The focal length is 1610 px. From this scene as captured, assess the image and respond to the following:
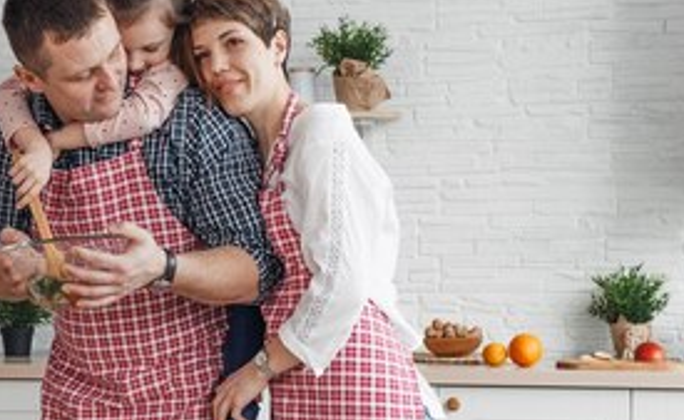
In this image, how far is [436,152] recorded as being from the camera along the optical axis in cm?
511

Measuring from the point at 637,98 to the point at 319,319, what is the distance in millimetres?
2709

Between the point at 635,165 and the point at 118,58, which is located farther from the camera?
the point at 635,165

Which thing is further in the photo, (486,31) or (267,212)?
(486,31)

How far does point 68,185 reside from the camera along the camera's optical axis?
2.47 m

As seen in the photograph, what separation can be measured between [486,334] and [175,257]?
2812mm

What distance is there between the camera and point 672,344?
4978 mm

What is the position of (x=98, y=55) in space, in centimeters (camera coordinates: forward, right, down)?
(231, -35, -22)

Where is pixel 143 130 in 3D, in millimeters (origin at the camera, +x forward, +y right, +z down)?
(2413, -300, -120)

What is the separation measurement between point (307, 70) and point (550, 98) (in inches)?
30.5

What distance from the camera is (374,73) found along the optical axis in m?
4.93

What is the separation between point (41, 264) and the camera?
2383mm

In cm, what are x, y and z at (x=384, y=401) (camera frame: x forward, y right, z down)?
(262, 7, 31)

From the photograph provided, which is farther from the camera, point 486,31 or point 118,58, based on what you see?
point 486,31

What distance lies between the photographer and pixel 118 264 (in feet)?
7.54

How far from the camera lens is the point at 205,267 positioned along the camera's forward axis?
7.86 ft

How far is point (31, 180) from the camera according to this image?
94.4 inches

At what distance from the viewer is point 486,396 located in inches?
177

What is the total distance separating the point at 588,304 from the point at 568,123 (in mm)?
568

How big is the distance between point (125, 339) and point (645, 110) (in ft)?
9.36

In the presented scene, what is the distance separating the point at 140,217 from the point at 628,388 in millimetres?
2295
